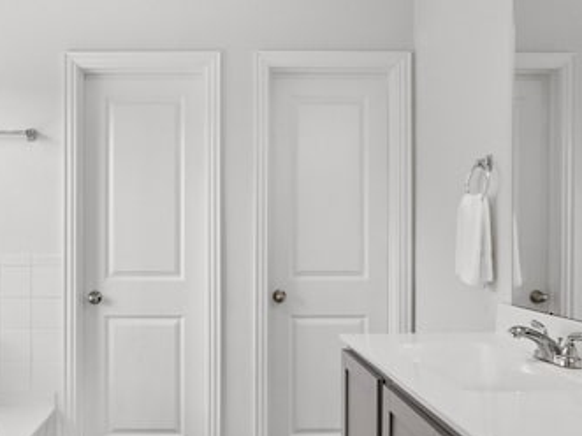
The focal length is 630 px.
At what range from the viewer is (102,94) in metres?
2.90

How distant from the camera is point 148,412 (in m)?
2.90

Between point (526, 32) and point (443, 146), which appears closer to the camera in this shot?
point (526, 32)

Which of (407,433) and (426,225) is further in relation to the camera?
(426,225)

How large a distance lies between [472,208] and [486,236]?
0.35 feet

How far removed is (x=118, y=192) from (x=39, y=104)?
1.78ft

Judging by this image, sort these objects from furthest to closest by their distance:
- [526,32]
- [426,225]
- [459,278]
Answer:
[426,225], [459,278], [526,32]

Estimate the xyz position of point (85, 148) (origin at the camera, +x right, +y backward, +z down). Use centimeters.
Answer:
(-97, -288, -33)

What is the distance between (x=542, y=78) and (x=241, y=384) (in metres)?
1.79

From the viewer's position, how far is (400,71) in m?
3.02

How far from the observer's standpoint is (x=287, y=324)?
3004mm

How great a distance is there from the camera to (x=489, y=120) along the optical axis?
7.32 feet

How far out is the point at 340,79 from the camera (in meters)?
3.07

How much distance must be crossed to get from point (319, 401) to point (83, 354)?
3.72ft

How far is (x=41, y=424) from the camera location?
8.30 ft

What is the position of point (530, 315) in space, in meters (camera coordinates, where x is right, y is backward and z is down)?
(0.69, -1.96, 0.29)

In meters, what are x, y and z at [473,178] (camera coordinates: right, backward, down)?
(0.63, -2.35, -0.14)

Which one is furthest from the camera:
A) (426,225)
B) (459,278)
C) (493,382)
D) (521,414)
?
(426,225)

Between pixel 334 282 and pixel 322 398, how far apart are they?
1.82 feet

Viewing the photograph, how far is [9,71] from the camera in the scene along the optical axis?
279 centimetres

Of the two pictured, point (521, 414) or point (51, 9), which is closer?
point (521, 414)

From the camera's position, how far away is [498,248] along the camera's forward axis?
7.08 feet

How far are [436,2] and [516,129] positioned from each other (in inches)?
38.9
